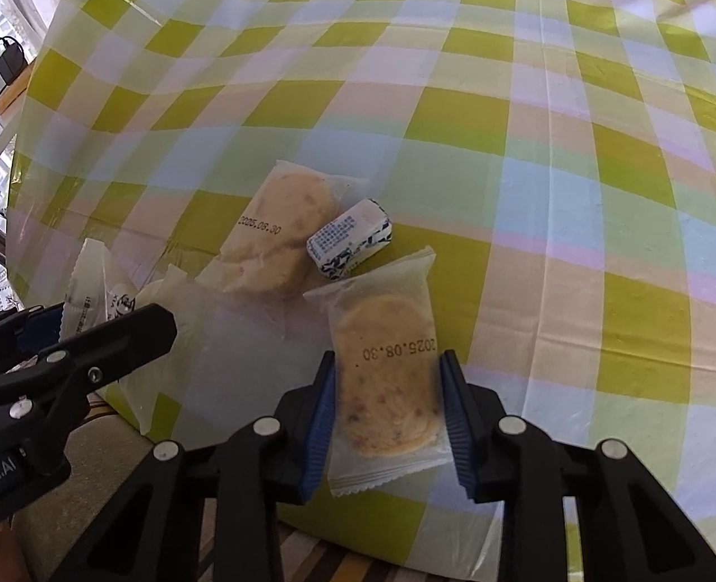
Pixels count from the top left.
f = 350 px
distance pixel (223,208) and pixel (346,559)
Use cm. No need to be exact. 18 cm
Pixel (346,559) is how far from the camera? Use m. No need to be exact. 0.11 m
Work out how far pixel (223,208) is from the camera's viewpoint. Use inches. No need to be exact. 7 in
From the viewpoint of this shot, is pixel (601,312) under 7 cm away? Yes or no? No
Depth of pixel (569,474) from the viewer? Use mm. 61 mm
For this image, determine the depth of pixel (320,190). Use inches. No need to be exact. 6 in
